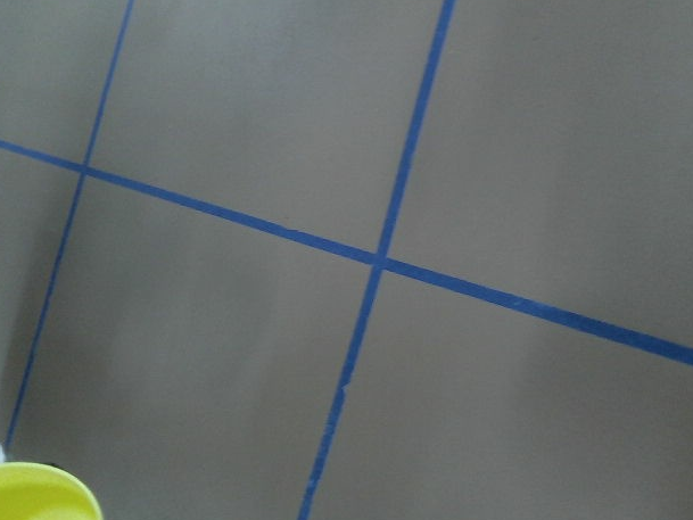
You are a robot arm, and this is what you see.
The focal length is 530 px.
<question>the depth at the surface at x=66, y=214 in millimeters?</question>
<answer>628 mm</answer>
<question>distance from the surface at x=265, y=65 to the surface at x=487, y=439 in millimeters?</question>
<answer>381 mm</answer>
<question>Which is the more distant of the surface at x=454, y=440 and the surface at x=265, y=65?</question>
<answer>the surface at x=265, y=65</answer>
<question>Where along the depth axis is the surface at x=509, y=186, counting from the camera in millimeters?</question>
<answer>373 mm</answer>
<question>Which is nearer to us in this shot, the surface at x=487, y=439 or the surface at x=65, y=312?</question>
<answer>the surface at x=487, y=439</answer>
